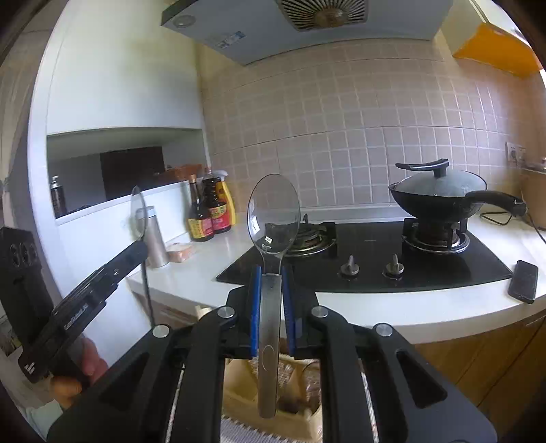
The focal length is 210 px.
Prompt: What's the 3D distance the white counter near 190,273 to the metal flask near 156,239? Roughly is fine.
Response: 17 centimetres

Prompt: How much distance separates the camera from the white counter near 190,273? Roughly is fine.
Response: 55 centimetres

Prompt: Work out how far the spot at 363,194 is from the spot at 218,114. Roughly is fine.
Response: 76 centimetres

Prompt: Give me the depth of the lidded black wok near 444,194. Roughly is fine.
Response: 34 centimetres

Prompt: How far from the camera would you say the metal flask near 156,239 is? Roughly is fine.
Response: 59 centimetres

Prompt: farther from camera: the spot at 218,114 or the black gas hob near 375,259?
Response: The spot at 218,114

